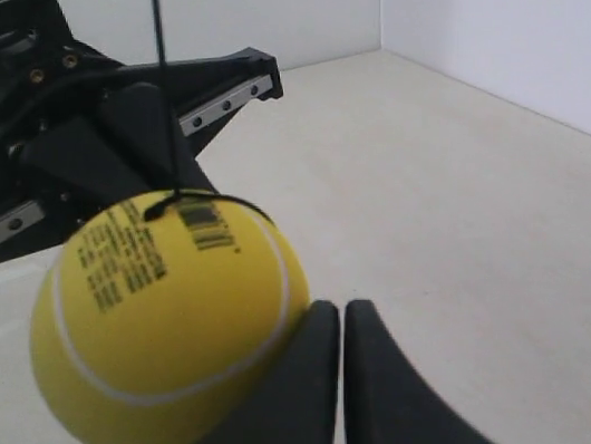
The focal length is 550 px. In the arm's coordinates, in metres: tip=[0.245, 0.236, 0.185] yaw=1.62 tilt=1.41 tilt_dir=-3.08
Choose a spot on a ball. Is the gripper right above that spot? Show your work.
Ball: at (162, 338)
Going straight down, the gripper lands: below the picture
Gap right in the picture ≈ -0.030 m
Gap up in the picture ≈ -0.018 m (measured parallel to the ground, though from here the point appears above the landing spot)
Picture right, in the arm's axes = (cos(yaw), sin(yaw)) = (cos(1.62), sin(1.62)) = (-0.049, 0.999)
Picture up, in the arm's axes = (-sin(yaw), cos(yaw)) = (-0.999, -0.049)
Move = gap right * picture right + gap up * picture up = -0.030 * (-0.049, 0.999) + (-0.018) * (-0.999, -0.049) = (0.019, -0.029) m
Target = tip + move = (0.245, 0.236) + (0.019, -0.029) = (0.264, 0.207) m
Length of the move = sqrt(0.019^2 + (-0.029)^2) = 0.035 m
Lined up (within 0.02 m)? 0.035 >= 0.02, so no
